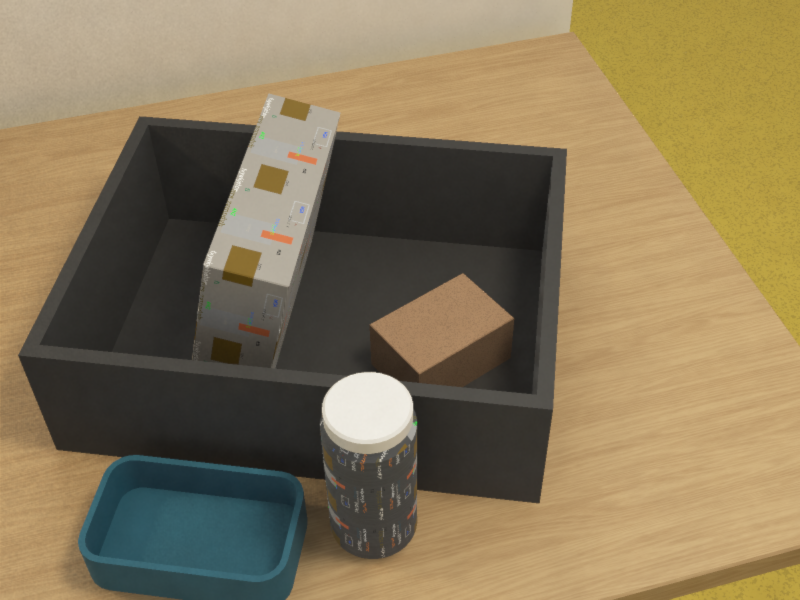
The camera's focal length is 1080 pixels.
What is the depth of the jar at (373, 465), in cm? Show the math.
Physical size ≈ 6.5 cm
Edges: (324, 465), (416, 465)
Size in pixels = 416 - 324 = 92 px
Distance from the camera = focal length * physical size / size in pixels = 1080 * 6.5 / 92 = 76.3 cm
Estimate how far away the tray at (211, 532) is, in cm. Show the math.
Physical size ≈ 16.1 cm
Edges: (86, 519), (302, 543)
Size in pixels = sqrt((302 - 86)^2 + (543 - 519)^2) = 217 px
Distance from the camera = focal length * physical size / size in pixels = 1080 * 16.1 / 217 = 80.1 cm
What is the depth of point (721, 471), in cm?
87.5
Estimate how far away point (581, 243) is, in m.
1.063
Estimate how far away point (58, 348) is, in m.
0.816
